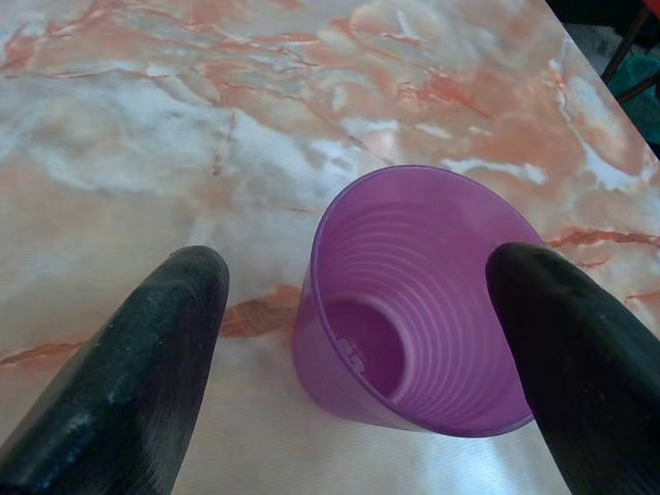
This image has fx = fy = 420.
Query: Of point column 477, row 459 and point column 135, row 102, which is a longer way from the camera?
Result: point column 135, row 102
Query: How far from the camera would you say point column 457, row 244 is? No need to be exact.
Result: 5 inches
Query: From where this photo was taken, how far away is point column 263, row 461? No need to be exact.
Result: 6 inches
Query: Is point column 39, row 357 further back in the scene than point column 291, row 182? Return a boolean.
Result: false
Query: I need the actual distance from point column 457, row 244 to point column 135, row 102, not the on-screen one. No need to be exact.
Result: 7 inches
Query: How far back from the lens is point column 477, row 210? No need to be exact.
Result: 5 inches
